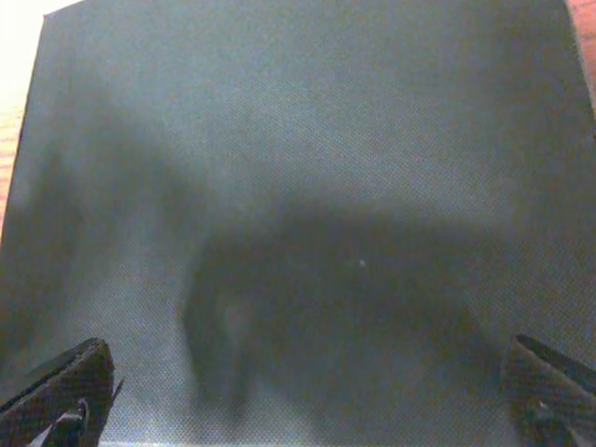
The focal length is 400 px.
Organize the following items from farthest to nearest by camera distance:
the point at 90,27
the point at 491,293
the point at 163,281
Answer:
the point at 90,27 → the point at 163,281 → the point at 491,293

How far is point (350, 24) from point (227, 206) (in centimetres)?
6.9

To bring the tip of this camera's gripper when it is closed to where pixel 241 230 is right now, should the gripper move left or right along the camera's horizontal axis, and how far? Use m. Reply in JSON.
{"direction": "left", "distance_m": 0.018}

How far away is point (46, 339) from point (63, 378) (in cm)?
6.6

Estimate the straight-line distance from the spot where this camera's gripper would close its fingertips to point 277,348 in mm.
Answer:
18

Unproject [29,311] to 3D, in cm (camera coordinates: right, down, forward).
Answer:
(-9.3, 3.0, 14.0)

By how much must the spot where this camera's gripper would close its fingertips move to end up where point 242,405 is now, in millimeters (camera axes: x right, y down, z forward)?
(-16, 16, 16)

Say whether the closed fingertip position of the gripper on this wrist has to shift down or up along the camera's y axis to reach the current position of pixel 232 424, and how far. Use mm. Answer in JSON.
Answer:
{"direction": "down", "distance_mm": 21}

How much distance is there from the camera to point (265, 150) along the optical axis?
0.125m

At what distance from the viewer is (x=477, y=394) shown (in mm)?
95

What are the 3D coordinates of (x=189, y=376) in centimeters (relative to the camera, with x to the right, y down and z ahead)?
(-3.1, 4.4, 11.6)

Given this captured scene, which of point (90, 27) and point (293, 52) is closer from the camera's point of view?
point (293, 52)

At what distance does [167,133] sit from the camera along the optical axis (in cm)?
13.8

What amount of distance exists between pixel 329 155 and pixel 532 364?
0.073 m

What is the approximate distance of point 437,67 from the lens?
11.4 cm

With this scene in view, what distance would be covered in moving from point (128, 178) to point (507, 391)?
5.05 inches

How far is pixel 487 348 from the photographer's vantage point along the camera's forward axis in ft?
0.316

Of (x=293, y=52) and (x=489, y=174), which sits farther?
(x=293, y=52)

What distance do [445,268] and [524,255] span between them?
19 mm

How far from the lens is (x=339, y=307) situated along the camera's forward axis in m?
0.109

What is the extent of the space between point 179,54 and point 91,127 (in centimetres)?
4.3

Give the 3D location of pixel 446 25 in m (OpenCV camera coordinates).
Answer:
(0.043, -0.058, 0.116)

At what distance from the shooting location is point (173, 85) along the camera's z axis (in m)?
0.143

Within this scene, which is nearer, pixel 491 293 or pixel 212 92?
pixel 491 293

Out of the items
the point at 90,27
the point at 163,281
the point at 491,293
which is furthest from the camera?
the point at 90,27

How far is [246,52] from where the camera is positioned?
0.137 meters

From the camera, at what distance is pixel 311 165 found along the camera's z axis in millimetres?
120
